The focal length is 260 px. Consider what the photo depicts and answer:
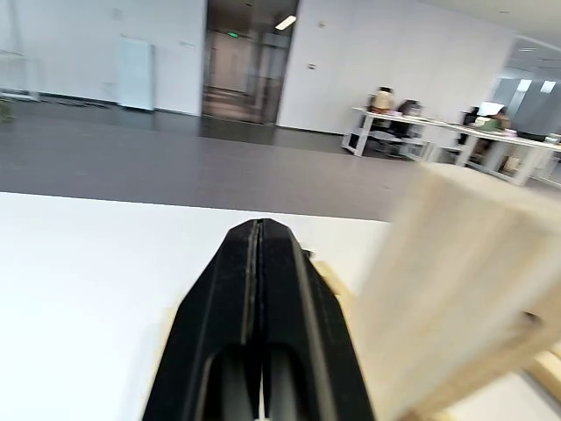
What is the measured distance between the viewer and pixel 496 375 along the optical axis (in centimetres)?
14.4
